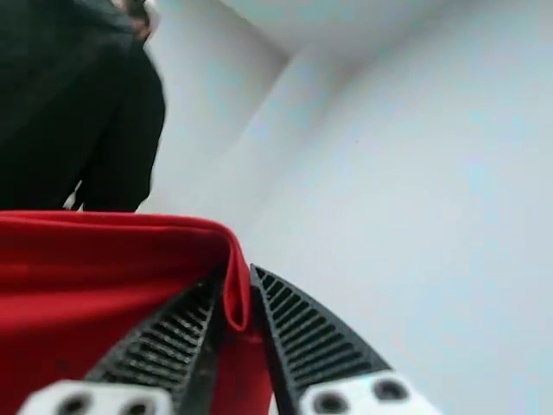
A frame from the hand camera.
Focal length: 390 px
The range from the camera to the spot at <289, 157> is 1580 mm.
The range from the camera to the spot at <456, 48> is 1035 mm.
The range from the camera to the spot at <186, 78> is 1613 mm.
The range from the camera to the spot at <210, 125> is 1605 mm.
